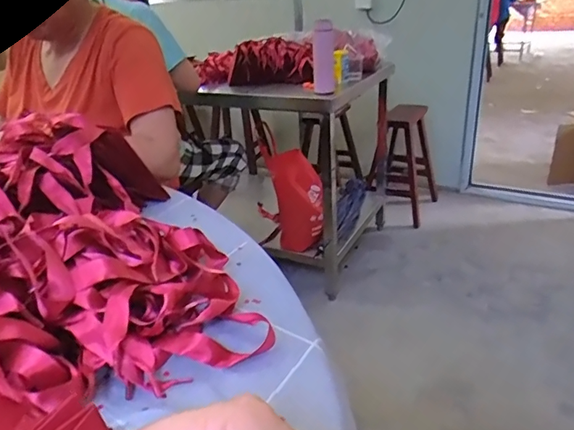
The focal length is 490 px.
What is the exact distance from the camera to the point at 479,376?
4.521 ft

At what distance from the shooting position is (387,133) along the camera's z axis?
2.147m

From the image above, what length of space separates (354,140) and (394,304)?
0.920 meters

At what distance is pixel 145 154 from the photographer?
82.4 centimetres

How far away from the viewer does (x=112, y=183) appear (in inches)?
24.79

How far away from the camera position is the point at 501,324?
67.97 inches

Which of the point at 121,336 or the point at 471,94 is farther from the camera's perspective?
the point at 471,94

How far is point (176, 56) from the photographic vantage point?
1482mm

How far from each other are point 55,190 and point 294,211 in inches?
49.64

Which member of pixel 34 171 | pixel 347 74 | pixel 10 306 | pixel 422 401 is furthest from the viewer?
pixel 347 74

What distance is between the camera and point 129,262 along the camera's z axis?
44.8 cm

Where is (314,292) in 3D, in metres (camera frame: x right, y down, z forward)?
(0.104, 0.295, 1.854)

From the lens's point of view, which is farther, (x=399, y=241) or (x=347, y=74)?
(x=399, y=241)

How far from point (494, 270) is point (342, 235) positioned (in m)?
0.590

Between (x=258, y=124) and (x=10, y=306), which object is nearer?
(x=10, y=306)

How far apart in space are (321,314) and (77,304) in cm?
150.7

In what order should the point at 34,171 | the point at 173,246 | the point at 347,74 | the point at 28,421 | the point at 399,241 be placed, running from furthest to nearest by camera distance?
the point at 399,241 → the point at 347,74 → the point at 34,171 → the point at 173,246 → the point at 28,421

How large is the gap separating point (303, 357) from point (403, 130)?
1834 mm

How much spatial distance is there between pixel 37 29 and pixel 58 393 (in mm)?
731

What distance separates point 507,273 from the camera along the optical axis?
6.010ft

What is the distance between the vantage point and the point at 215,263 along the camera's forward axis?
53.1 centimetres

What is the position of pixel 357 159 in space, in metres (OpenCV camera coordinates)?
(0.365, -0.288, 2.539)

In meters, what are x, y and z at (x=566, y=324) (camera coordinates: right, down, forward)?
(0.965, 0.378, 1.681)
